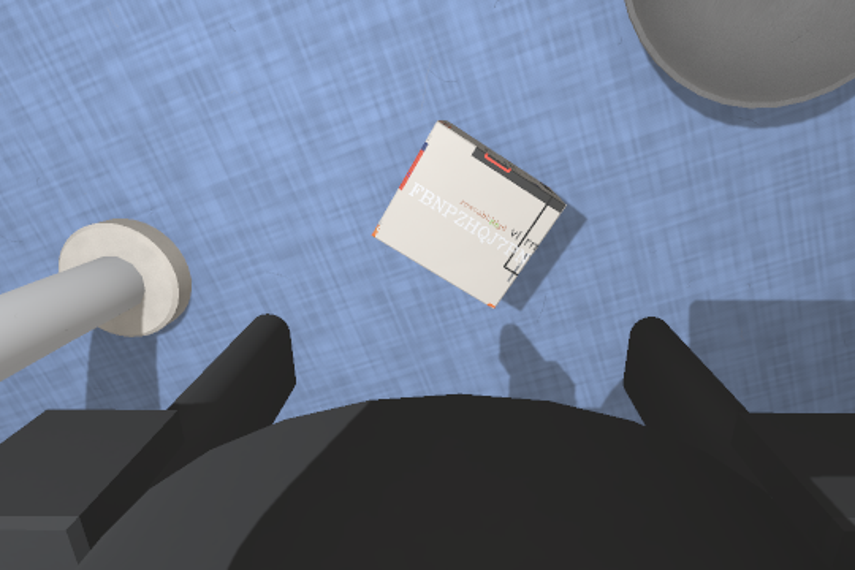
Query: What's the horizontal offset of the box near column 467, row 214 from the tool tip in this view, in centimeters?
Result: Right: 0.4 centimeters
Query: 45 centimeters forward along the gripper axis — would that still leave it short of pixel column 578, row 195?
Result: No
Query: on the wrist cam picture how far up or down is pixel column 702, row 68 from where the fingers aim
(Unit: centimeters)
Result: Up: 8.1 centimeters
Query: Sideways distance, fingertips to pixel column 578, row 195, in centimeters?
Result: Right: 8.4 centimeters
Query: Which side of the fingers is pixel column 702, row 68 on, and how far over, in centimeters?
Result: Right: 14.8 centimeters
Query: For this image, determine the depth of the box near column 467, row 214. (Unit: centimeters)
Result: ~28.5 centimeters
